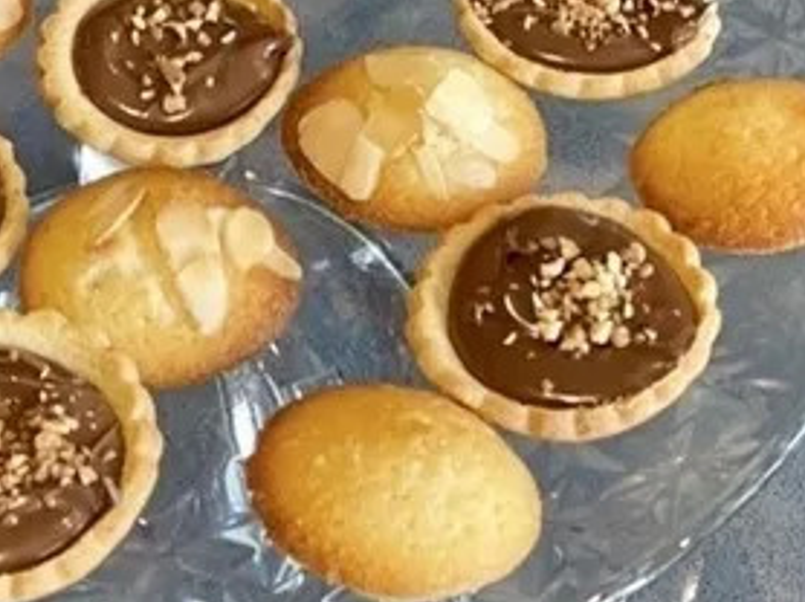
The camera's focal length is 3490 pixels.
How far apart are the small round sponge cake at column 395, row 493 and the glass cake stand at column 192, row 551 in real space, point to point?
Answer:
1.6 inches.
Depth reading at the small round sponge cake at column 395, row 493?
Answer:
25.6 inches.
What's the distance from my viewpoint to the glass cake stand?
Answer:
26.1 inches.
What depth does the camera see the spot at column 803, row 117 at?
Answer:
27.7 inches.
